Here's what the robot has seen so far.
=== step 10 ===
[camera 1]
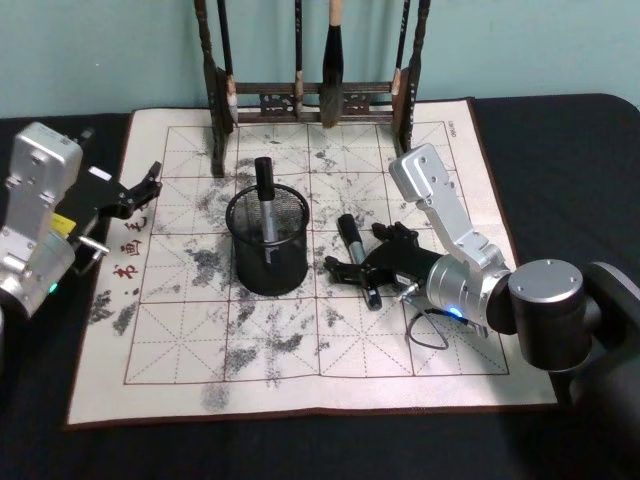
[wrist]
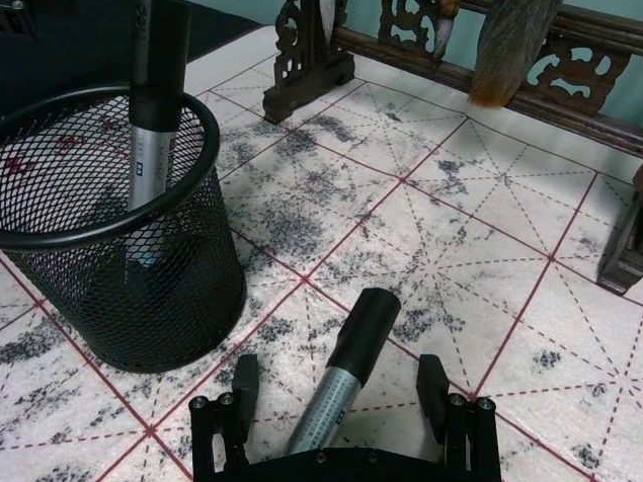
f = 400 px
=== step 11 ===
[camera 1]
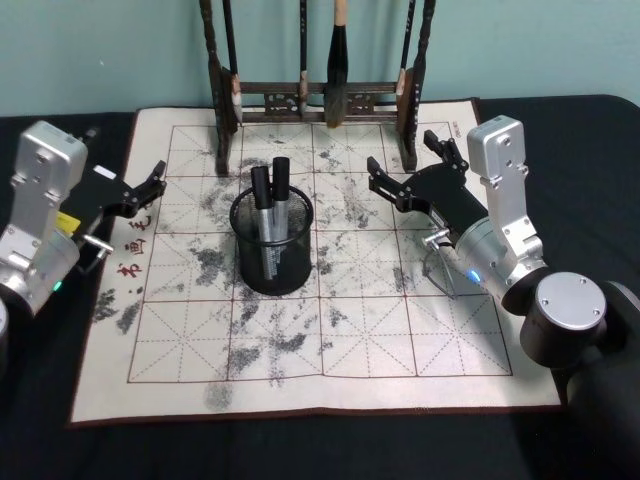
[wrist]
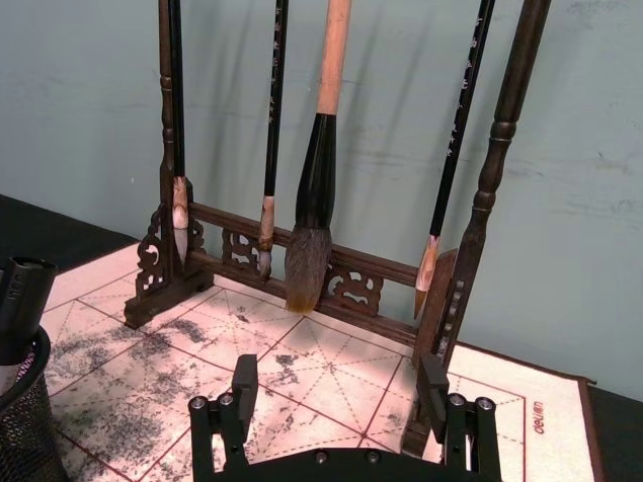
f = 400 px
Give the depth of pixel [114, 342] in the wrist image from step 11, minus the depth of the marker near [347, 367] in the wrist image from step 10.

15.6 centimetres

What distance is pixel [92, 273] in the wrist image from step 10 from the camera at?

13.0 centimetres

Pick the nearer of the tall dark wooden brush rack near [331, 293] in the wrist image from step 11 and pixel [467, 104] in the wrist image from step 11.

pixel [467, 104] in the wrist image from step 11

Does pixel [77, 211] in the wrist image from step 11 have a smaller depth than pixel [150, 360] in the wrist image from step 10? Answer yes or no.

no

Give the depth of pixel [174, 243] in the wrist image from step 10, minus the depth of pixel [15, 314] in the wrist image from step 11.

-4.1 centimetres

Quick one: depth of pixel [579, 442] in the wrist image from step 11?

27.0 centimetres

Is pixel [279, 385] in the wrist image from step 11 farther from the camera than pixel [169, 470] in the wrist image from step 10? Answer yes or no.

yes

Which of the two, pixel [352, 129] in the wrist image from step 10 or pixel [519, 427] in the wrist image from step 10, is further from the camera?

pixel [352, 129] in the wrist image from step 10

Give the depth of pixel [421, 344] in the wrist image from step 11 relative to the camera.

26.9 centimetres

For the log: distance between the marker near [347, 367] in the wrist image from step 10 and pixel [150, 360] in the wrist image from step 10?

8.6 centimetres

